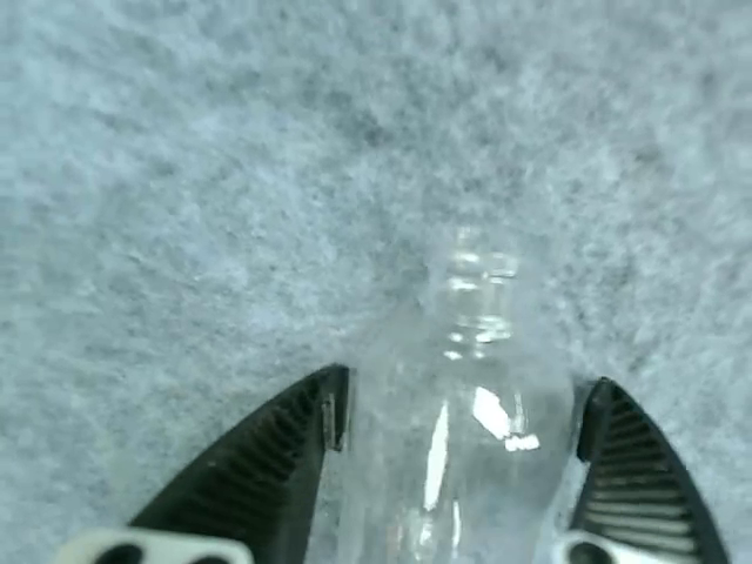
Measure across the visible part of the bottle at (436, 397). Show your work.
Physical size: about 4.8 cm
Opposite edges: (352, 391), (572, 408)
Apparent size = sqrt((572 - 352)^2 + (408 - 391)^2) = 221 px
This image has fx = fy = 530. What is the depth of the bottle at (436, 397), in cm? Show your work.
Distance = focal length * physical size / apparent size = 530 * 4.8 / 221 = 11.5 cm
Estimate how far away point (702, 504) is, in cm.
8.4
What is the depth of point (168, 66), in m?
0.098
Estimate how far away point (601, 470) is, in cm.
9.3
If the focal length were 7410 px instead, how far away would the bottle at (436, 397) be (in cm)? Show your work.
Distance = focal length * physical size / apparent size = 7410 * 4.8 / 221 = 160.9 cm
